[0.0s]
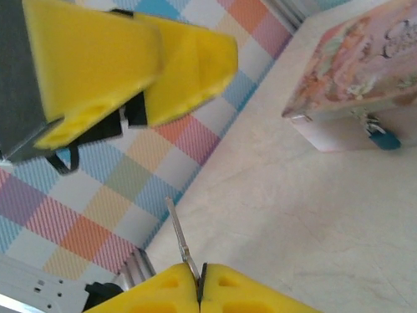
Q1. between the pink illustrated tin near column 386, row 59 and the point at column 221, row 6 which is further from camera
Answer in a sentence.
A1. Given the pink illustrated tin near column 386, row 59 and the point at column 221, row 6, the farther one from the lens is the point at column 221, row 6.

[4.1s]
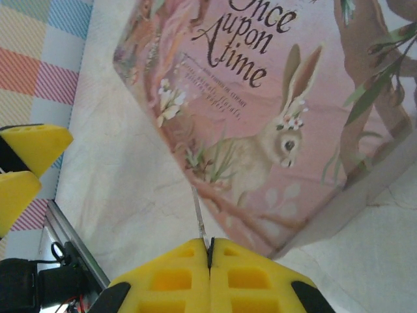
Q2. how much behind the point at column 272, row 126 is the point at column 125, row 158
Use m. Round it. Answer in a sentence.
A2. The extra depth of the point at column 125, row 158 over the point at column 272, row 126 is 0.28 m.

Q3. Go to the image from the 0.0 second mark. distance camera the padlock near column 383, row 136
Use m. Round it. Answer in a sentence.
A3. The distance between the lens and the padlock near column 383, row 136 is 0.37 m.

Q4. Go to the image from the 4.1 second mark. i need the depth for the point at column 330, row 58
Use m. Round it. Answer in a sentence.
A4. The point at column 330, row 58 is at a depth of 0.11 m.

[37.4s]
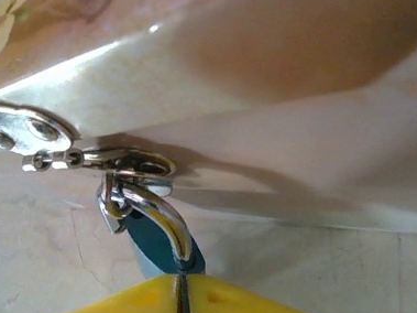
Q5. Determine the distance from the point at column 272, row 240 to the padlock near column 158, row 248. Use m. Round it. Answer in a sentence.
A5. The point at column 272, row 240 and the padlock near column 158, row 248 sit about 0.04 m from each other.

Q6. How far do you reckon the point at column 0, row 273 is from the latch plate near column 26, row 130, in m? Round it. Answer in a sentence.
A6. The actual distance between the point at column 0, row 273 and the latch plate near column 26, row 130 is close to 0.18 m.

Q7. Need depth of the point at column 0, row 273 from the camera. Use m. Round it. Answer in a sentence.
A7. The range from the camera to the point at column 0, row 273 is 0.21 m.

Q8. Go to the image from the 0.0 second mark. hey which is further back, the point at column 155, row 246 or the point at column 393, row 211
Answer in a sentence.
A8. Between the point at column 155, row 246 and the point at column 393, row 211, the more distant from the lens is the point at column 155, row 246.

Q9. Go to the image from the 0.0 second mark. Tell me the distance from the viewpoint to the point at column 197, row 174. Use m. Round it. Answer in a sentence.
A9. The camera is separated from the point at column 197, row 174 by 0.79 m.

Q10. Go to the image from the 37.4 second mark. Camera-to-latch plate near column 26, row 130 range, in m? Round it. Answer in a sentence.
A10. The latch plate near column 26, row 130 appears at a camera distance of 0.06 m.

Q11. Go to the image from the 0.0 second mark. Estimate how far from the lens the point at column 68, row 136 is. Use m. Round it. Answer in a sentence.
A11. The point at column 68, row 136 appears at a camera distance of 0.12 m.

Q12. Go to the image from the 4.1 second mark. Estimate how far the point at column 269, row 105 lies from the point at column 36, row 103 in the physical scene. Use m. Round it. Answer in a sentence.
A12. From the point at column 36, row 103 to the point at column 269, row 105 it is 0.68 m.

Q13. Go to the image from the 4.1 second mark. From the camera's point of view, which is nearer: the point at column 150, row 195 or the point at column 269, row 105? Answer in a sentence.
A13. Of the point at column 150, row 195 and the point at column 269, row 105, the one in front from the camera's view is the point at column 269, row 105.

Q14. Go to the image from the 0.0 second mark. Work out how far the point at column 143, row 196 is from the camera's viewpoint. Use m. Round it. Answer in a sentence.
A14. Looking through the camera, the point at column 143, row 196 is about 0.81 m away.

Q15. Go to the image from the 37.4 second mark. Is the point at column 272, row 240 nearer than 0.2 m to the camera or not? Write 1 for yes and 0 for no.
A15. 1

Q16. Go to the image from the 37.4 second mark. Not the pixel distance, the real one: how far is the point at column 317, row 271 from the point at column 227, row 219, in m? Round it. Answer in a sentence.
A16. Going straight from the point at column 317, row 271 to the point at column 227, row 219 covers 0.03 m.

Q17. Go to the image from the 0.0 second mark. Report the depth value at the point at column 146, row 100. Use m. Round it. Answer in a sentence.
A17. Measured from the camera, the point at column 146, row 100 is 0.17 m away.

